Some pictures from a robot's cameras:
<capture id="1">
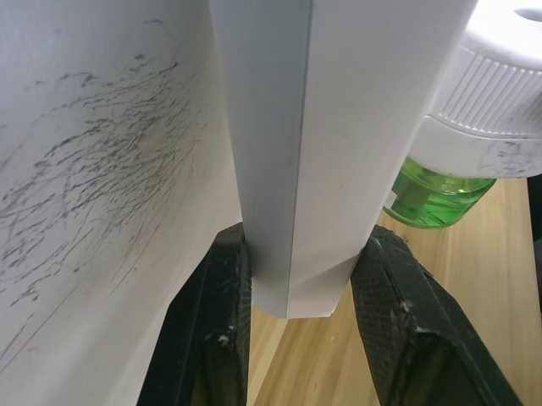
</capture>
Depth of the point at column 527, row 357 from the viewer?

29.1 centimetres

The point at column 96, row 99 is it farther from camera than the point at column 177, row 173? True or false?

False

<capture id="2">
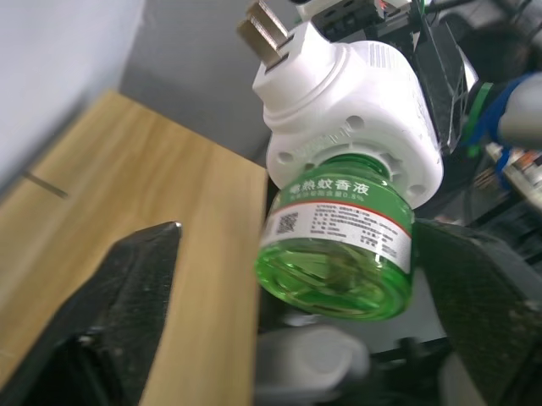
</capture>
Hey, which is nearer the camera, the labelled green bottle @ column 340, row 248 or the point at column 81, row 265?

The labelled green bottle @ column 340, row 248

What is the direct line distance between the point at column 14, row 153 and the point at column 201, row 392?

28.6 centimetres

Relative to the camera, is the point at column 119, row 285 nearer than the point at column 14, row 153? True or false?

True

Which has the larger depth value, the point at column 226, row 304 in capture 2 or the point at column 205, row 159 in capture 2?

The point at column 205, row 159 in capture 2

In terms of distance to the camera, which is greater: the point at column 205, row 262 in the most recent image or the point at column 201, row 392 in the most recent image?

The point at column 205, row 262 in the most recent image

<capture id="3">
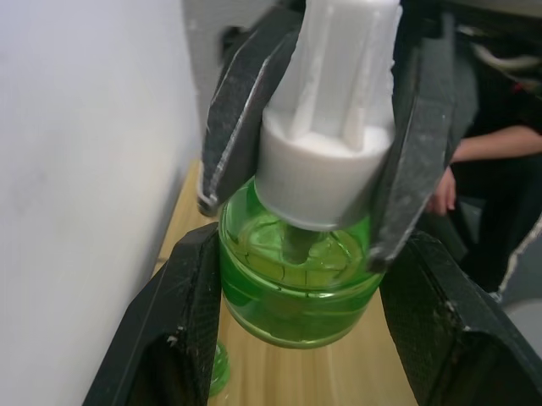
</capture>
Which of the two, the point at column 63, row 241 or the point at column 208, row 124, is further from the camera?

The point at column 63, row 241

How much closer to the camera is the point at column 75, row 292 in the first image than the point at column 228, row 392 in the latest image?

17.6 centimetres

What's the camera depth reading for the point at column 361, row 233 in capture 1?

7.3 centimetres

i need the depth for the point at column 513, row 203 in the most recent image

84.8 centimetres

